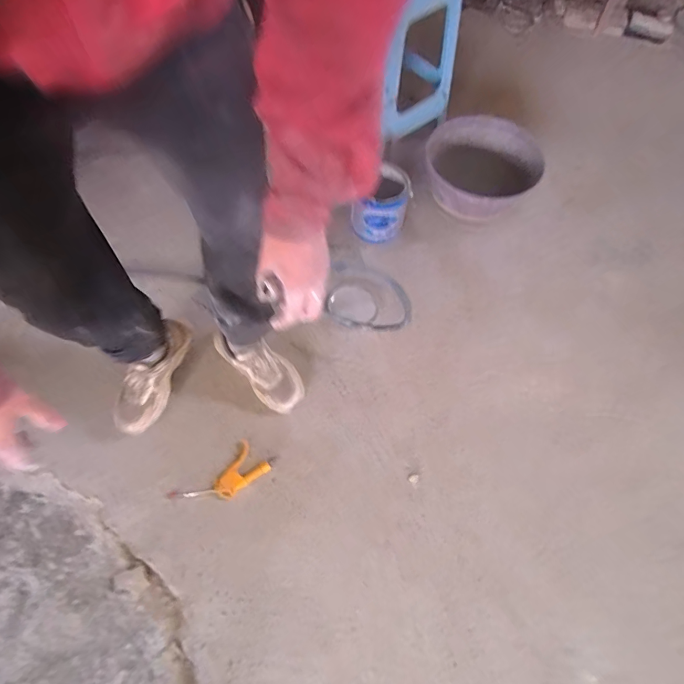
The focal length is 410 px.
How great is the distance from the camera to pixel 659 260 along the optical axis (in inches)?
49.00

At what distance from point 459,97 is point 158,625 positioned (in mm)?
2059

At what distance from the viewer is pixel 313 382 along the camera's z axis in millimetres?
1045

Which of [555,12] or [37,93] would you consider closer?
[37,93]

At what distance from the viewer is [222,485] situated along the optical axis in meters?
0.90

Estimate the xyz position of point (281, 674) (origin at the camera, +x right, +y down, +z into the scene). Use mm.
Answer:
(-116, 634, 775)

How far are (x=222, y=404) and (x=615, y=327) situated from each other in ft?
3.55

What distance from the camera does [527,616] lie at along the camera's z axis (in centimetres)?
82.7

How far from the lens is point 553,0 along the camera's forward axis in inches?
71.67

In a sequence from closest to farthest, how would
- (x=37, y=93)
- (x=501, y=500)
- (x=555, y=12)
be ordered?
(x=37, y=93)
(x=501, y=500)
(x=555, y=12)

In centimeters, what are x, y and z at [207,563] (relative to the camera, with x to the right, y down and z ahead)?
(-28.3, 46.4, 85.7)

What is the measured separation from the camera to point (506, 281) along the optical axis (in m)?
1.17

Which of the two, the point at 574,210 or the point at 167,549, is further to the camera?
the point at 574,210

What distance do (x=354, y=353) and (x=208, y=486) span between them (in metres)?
0.47

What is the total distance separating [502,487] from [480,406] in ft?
0.65

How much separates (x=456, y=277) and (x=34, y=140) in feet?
3.19

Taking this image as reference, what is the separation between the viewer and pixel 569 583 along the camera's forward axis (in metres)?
0.87

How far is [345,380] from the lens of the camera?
3.468 ft

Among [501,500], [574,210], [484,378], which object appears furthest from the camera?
[574,210]

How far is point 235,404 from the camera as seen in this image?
100.2 cm

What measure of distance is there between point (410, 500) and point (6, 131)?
0.93 metres

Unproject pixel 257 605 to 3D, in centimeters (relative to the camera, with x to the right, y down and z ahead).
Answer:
(-17.2, 53.5, 82.8)

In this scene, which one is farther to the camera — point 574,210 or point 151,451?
point 574,210
